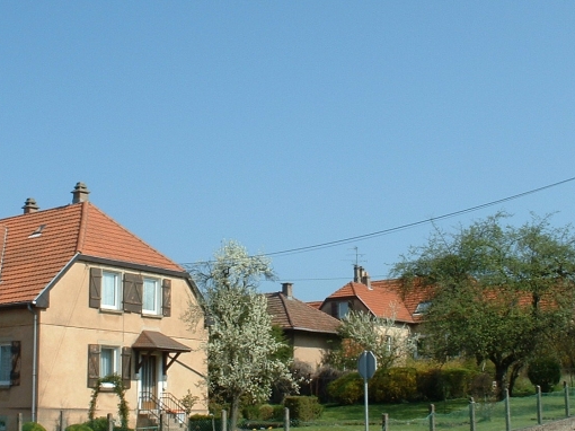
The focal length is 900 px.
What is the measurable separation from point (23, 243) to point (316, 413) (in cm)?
1358

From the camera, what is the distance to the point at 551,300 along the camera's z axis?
35132 millimetres

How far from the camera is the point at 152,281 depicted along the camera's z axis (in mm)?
35660

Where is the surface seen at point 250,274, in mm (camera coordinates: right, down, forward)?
(-1161, 1876, 28528)

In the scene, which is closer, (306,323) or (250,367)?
(250,367)

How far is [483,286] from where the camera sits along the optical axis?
35.7 m

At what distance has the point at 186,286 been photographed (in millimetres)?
37054

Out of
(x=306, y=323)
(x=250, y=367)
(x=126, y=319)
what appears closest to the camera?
(x=250, y=367)

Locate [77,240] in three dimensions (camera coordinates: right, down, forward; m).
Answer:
(-7.84, 0.95, 33.50)

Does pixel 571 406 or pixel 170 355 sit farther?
pixel 170 355

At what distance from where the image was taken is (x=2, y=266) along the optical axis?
3482 centimetres

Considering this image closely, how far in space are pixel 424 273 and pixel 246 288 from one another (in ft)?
40.4

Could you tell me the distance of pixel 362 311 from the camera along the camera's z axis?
58.7 metres

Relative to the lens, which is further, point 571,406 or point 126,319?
point 126,319

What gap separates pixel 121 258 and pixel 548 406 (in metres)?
16.4

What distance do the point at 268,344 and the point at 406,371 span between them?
13.7m

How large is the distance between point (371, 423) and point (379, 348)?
62.0 feet

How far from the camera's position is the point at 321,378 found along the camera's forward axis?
163 ft

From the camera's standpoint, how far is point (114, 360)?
33197 mm

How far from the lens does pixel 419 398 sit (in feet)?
133

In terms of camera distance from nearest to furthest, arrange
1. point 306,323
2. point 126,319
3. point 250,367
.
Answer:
point 250,367
point 126,319
point 306,323

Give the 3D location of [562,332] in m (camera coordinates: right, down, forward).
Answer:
(10.56, 4.50, 34.88)

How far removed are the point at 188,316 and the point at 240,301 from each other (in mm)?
4628
